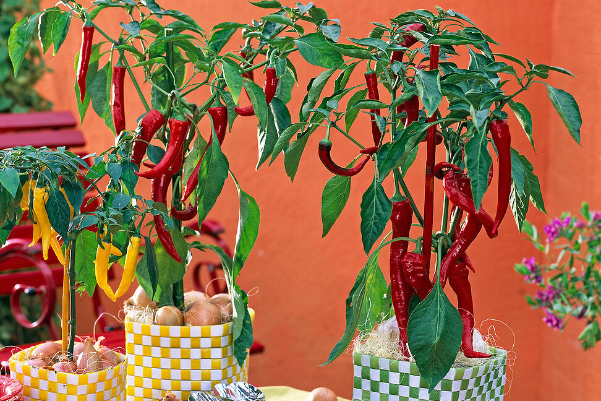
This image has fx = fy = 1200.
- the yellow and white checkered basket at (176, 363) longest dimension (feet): 0.6
